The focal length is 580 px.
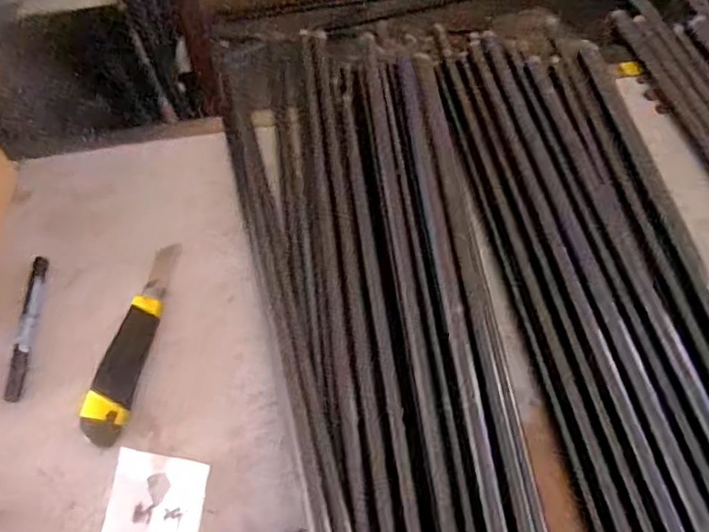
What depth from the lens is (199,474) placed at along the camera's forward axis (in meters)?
0.486

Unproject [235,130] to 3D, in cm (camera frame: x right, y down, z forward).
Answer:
(-13.5, -15.3, 65.1)

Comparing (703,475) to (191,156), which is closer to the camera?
(703,475)

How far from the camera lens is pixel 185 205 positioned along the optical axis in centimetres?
60.1

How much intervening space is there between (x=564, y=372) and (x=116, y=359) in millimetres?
407

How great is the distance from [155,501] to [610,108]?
2.057ft

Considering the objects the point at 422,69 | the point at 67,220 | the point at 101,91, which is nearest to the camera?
the point at 67,220

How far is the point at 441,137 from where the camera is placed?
61.9 centimetres

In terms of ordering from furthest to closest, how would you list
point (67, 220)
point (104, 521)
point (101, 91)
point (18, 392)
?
point (101, 91)
point (67, 220)
point (18, 392)
point (104, 521)

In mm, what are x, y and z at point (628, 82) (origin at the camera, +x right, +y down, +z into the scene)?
(338, -226, 733)

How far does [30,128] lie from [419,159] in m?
0.570

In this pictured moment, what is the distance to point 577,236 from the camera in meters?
0.584

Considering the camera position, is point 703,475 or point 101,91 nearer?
point 703,475

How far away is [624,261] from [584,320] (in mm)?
80

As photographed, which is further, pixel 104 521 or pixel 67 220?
pixel 67 220

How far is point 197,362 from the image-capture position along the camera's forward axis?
1.751 feet

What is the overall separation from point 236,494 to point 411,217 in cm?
29.5

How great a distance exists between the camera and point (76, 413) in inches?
20.11

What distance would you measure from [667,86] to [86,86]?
802 mm

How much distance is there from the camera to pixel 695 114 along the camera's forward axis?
2.327 feet

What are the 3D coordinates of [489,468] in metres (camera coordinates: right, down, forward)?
(0.100, 0.150, 0.437)

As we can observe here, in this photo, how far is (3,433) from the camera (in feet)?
1.623

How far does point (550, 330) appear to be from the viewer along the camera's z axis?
54.4cm
